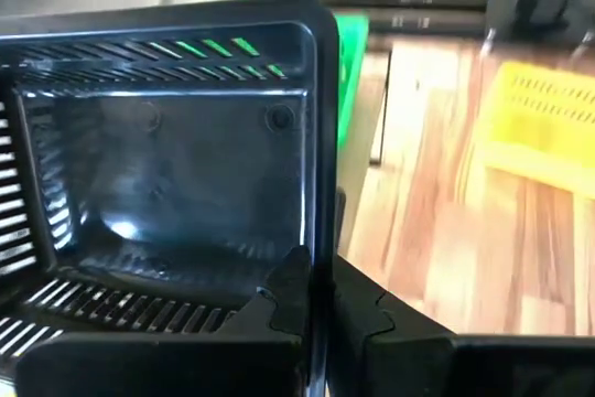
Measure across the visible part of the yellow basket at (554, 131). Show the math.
Physical size ≈ 12.5 cm
Edges: (550, 184), (572, 72)
Size in pixels = sqrt((572 - 550)^2 + (184 - 72)^2) = 114 px
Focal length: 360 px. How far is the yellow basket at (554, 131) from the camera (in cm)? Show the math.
Depth = focal length * physical size / size in pixels = 360 * 12.5 / 114 = 39.5 cm
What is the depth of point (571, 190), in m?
0.387
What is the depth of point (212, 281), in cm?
19.0
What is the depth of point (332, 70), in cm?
7.8
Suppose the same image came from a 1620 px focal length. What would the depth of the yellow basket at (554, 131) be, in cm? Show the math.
Depth = focal length * physical size / size in pixels = 1620 * 12.5 / 114 = 177.6 cm
